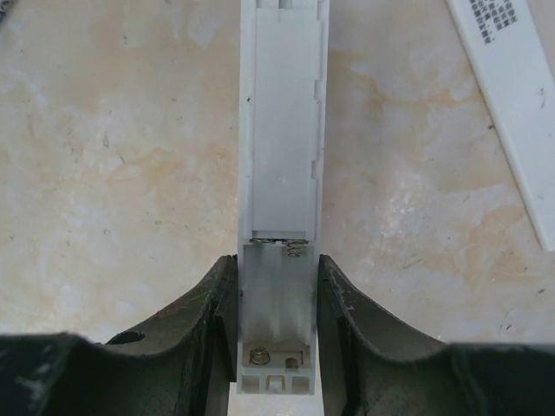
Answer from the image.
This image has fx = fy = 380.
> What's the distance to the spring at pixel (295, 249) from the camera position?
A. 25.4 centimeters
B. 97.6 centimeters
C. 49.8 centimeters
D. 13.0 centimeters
D
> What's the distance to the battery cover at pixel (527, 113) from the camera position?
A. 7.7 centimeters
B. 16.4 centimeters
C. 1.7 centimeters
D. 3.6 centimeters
B
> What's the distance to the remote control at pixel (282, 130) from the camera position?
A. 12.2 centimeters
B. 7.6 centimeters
A
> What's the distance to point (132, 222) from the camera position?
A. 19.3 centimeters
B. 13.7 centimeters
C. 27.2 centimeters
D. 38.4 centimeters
A
